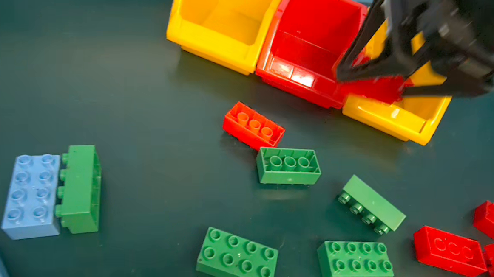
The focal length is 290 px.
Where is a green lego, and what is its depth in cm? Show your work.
Position in the image: (351, 262)
Endpoints: (319, 262), (389, 261)
Size in pixels = √((389 - 319)² + (262 - 261)²) = 70 px
Real size ≈ 6.6 cm
Depth = focal length · real size / size in pixels = 290 · 6.6 / 70 = 27.3 cm
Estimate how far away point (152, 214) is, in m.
0.259
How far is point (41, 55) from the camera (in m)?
0.326
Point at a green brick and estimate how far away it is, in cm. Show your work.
Position in the image: (232, 258)
Endpoints: (201, 247), (274, 273)
Size in pixels = √((274 - 201)² + (273 - 247)²) = 77 px
Real size ≈ 6.2 cm
Depth = focal length · real size / size in pixels = 290 · 6.2 / 77 = 23.4 cm
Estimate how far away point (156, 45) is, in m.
0.385
